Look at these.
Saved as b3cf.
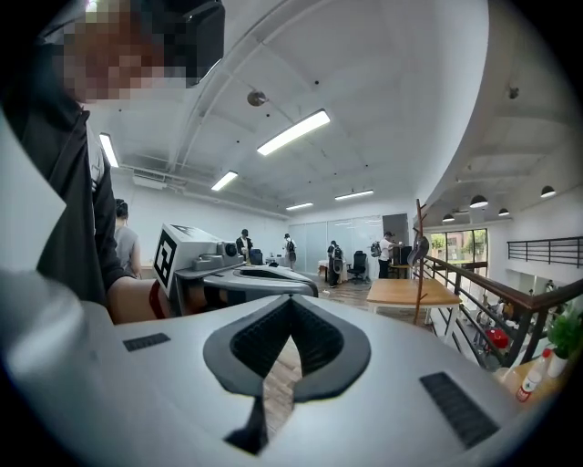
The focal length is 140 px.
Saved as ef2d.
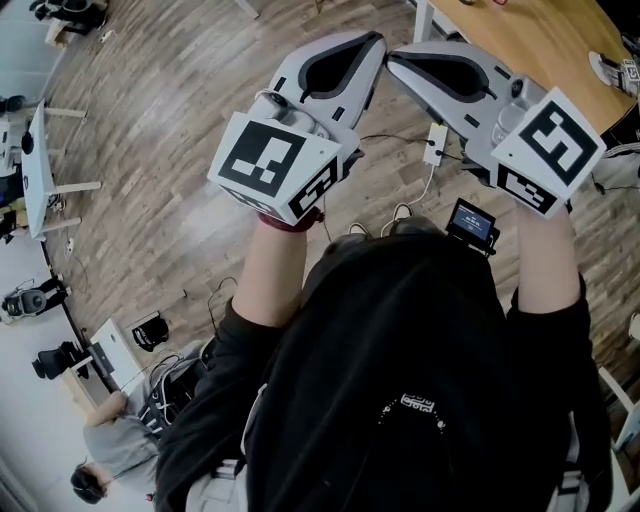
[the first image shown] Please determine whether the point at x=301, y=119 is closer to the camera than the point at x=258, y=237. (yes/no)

yes

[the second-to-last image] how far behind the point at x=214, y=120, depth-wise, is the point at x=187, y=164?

3.6 feet

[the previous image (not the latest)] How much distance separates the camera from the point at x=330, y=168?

13.3 feet

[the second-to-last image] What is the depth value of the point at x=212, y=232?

14.5 feet

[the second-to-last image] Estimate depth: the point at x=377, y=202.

14.8 feet

